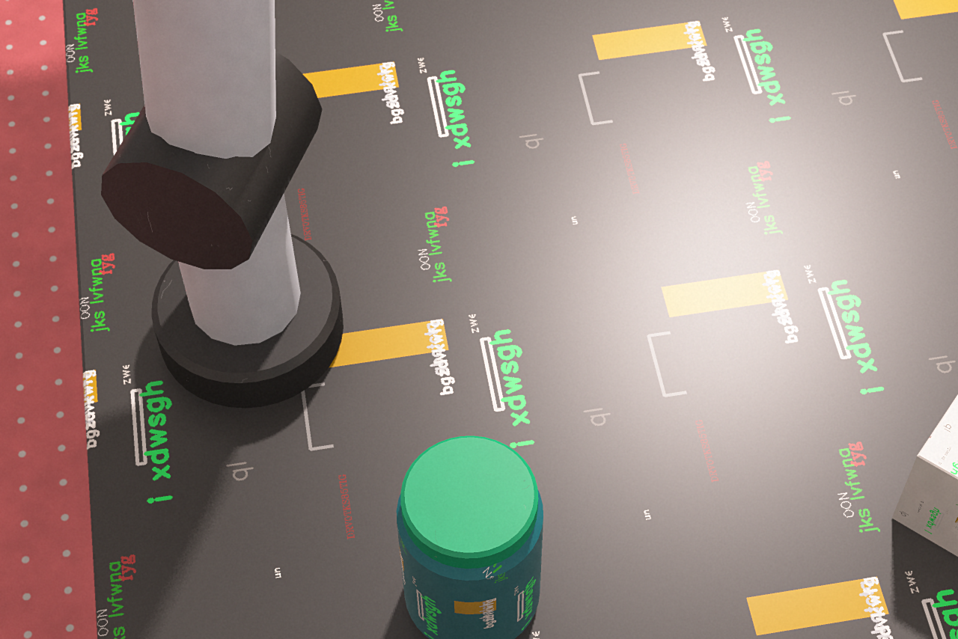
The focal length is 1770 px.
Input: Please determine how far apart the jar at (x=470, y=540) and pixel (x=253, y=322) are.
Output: It comes to 20.8 cm.
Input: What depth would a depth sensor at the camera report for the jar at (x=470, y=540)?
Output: Maybe 82.8 cm.
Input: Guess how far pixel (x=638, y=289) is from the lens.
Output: It's roughly 104.2 cm from the lens.
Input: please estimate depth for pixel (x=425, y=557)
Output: It's roughly 84.2 cm from the lens.
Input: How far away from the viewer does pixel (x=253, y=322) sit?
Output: I'd estimate 96.5 cm.
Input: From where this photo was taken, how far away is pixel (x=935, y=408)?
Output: About 99.6 cm.
